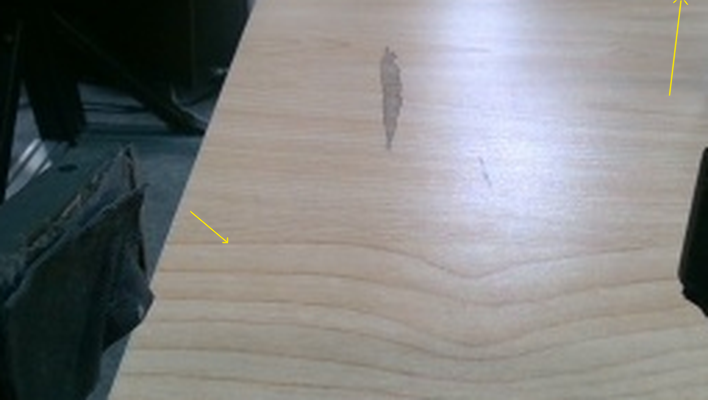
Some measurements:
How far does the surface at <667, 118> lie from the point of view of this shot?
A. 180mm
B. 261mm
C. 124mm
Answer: B. 261mm
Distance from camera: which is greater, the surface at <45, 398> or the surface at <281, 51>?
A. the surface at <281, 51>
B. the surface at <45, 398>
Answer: A. the surface at <281, 51>
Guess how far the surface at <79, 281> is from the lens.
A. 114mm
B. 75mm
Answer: B. 75mm
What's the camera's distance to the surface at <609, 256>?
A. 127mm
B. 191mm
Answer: B. 191mm
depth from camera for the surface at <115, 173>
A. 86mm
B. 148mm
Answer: A. 86mm
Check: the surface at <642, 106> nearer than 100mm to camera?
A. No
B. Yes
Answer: A. No
